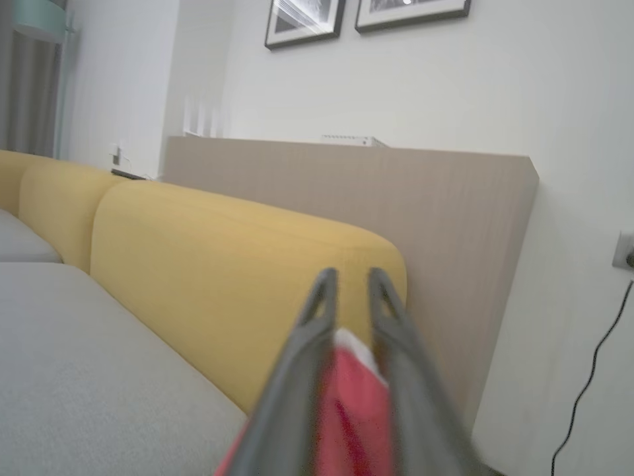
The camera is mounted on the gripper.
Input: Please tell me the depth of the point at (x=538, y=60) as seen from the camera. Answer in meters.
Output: Depth: 0.819 m.
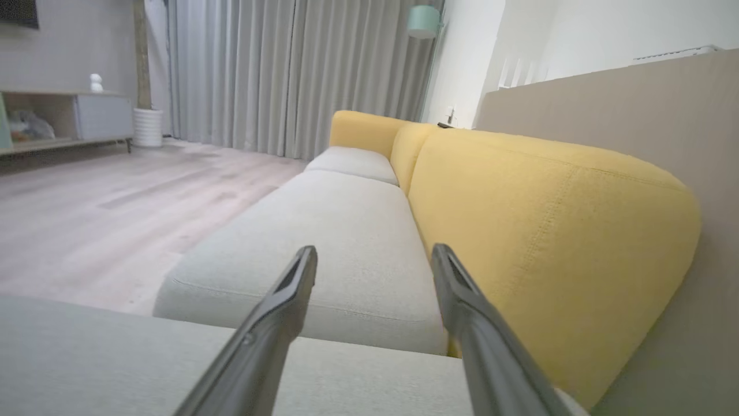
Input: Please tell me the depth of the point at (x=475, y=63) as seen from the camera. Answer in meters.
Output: Depth: 1.680 m.
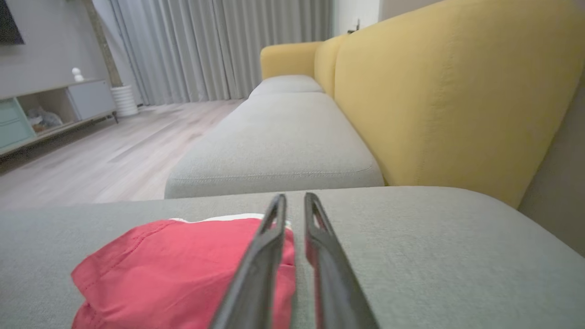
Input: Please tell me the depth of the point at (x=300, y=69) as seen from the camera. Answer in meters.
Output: Depth: 2.457 m.
